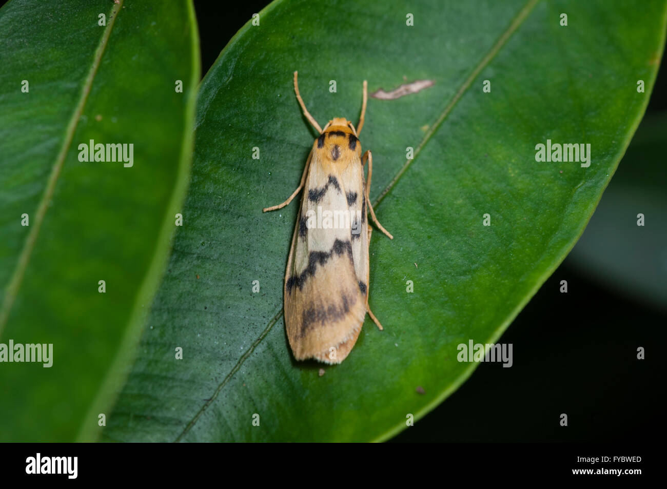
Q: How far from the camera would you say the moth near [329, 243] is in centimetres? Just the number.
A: 5.0
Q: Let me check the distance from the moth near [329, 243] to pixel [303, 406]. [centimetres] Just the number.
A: 1.4
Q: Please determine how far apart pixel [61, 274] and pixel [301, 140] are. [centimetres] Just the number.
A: 1.9
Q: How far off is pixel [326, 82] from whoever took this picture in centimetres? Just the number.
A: 4.4
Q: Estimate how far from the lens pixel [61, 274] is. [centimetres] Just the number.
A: 3.1
